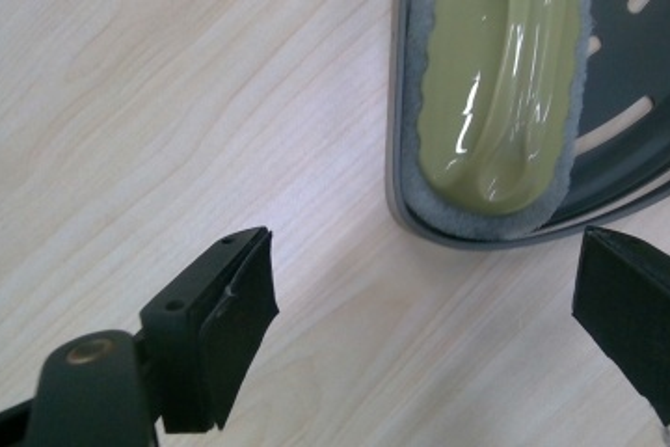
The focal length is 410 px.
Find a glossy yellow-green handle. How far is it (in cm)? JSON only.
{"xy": [497, 81], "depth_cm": 15.3}
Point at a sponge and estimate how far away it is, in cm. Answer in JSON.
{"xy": [466, 220], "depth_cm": 17.0}
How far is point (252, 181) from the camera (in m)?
0.19
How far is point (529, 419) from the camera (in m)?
0.20
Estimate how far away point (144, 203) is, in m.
0.19
